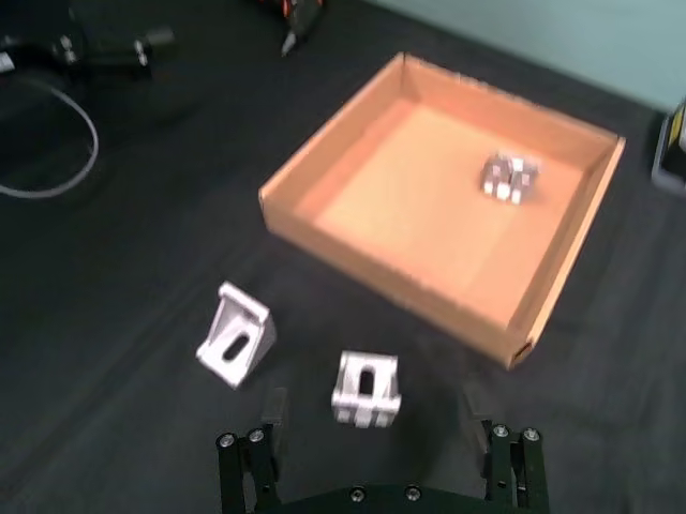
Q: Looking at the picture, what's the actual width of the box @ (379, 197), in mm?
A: Roughly 203 mm.
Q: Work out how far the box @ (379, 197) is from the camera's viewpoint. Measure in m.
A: About 0.340 m from the camera.
